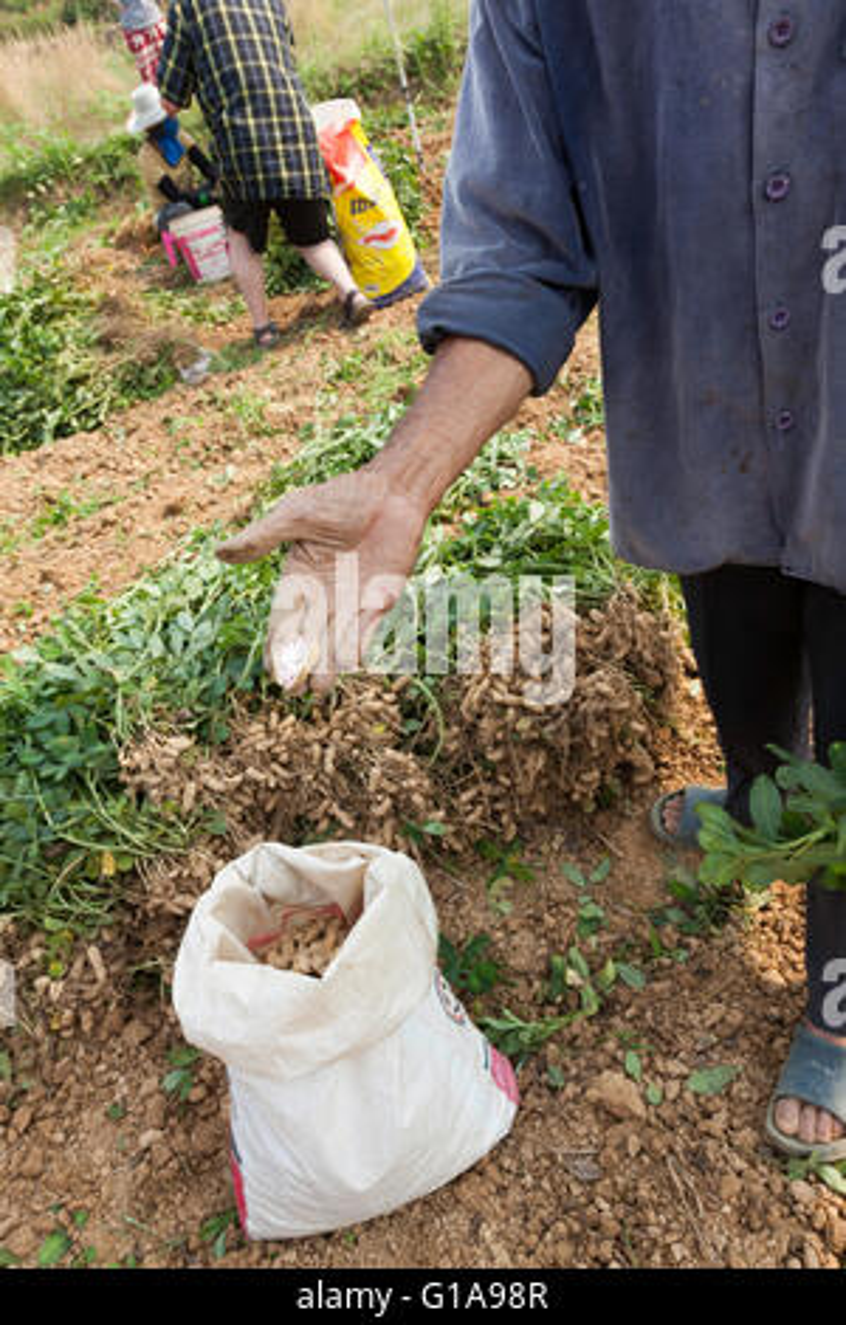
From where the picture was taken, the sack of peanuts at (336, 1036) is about 4 feet away.
